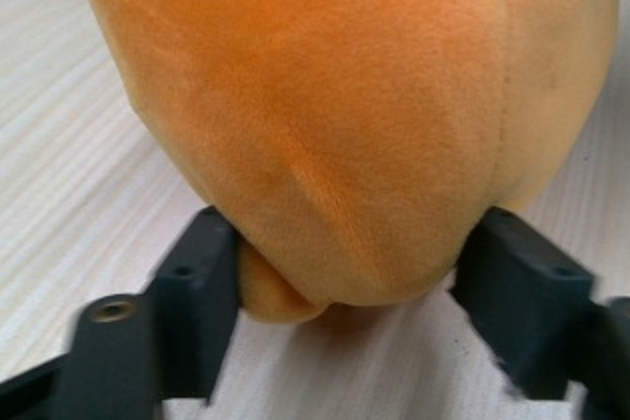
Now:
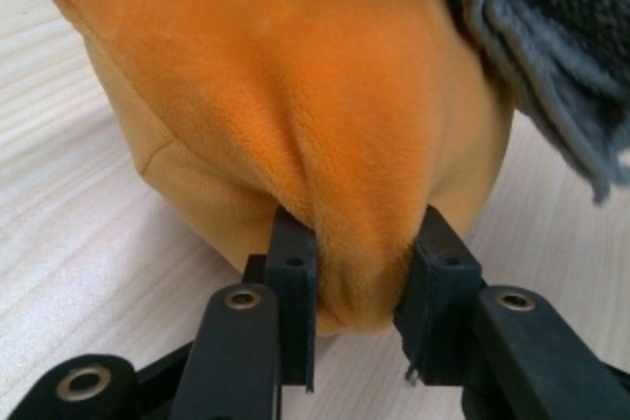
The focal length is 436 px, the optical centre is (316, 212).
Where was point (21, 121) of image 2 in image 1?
[70, 174]
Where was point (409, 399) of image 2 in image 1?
hidden
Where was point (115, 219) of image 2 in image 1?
hidden
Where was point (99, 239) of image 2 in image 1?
hidden
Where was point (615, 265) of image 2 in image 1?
out of view
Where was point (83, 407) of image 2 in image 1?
on the gripper
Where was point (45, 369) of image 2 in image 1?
out of view
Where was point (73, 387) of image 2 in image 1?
on the gripper
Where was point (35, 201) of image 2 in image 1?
[101, 252]
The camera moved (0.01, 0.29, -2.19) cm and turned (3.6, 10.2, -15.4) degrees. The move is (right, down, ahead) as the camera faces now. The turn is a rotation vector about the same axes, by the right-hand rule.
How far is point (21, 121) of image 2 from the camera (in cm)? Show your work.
In image 1: (70, 174)
Lens distortion: small
Without the rotation = (70, 174) rotated by (-3.6, -10.2, 15.4) degrees = (-23, 116)
Shift in x = -23 - 21 = -44 px
Pixels from centre = -23 - 316 = -339 px
Depth = (focal length * move right - pixels from centre * move ahead) / shift = (436 * 0.01 - (-339) * (-2.19)) / (-44) = (4.36 - 742.41) / (-44) = -738.05 / (-44) = 16.8 cm
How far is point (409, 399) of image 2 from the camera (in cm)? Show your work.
In image 1: hidden, so can't triangulate
Depth by eye ~ 14.0 cm
